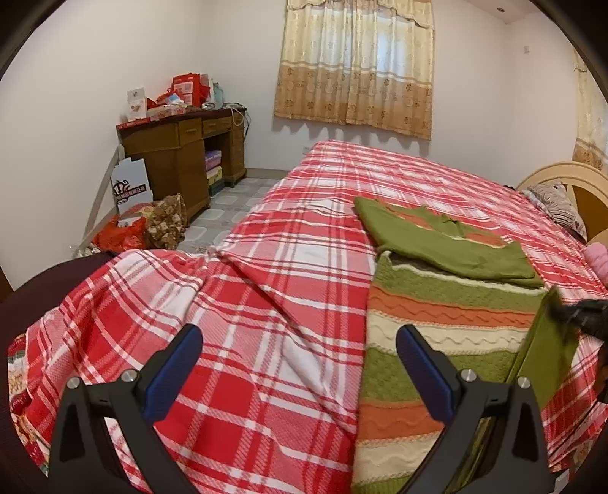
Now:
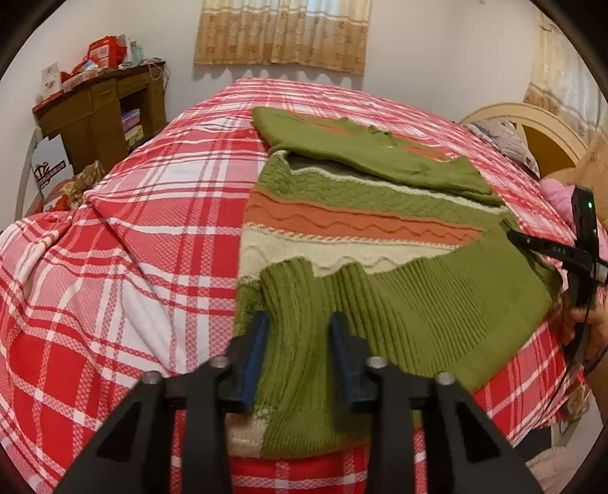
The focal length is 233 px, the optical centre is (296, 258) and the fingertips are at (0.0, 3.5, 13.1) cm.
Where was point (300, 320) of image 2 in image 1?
[404, 371]
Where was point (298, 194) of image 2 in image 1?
[398, 288]
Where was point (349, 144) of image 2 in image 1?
[428, 240]
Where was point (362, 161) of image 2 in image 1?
[438, 258]
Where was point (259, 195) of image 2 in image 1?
[377, 289]
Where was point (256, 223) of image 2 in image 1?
[377, 310]
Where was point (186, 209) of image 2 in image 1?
[325, 290]
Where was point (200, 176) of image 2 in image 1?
[329, 263]
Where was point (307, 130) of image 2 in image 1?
[399, 226]
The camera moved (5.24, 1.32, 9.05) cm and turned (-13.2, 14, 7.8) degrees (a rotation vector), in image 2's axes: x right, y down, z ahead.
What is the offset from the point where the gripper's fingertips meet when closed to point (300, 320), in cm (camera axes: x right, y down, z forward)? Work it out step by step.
In image 1: (404, 371)
Lens distortion: too large to triangulate
Depth ≈ 10.5 cm
Right of the camera = (x - centre x) * depth / focal length = (300 - 296) * 10.5 / 233 = 0.2 cm
Down from the camera = (y - centre y) * depth / focal length = (320 - 258) * 10.5 / 233 = 2.8 cm
Offset = (right, down, depth) - fingertips = (0.2, 2.8, 10.5) - (0.0, 3.5, 13.1) = (0.2, -0.7, -2.6) cm
Between the fingers? maybe
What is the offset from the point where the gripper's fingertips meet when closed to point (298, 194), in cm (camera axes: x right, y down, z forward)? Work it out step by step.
In image 1: (398, 288)
Lens distortion: too large to triangulate
Depth ≈ 17.8 cm
Right of the camera = (x - centre x) * depth / focal length = (298 - 296) * 17.8 / 233 = 0.2 cm
Down from the camera = (y - centre y) * depth / focal length = (194 - 258) * 17.8 / 233 = -4.9 cm
Offset = (right, down, depth) - fingertips = (0.2, -4.9, 17.8) - (0.0, 3.5, 13.1) = (0.2, -8.4, 4.7) cm
Between the fingers? no
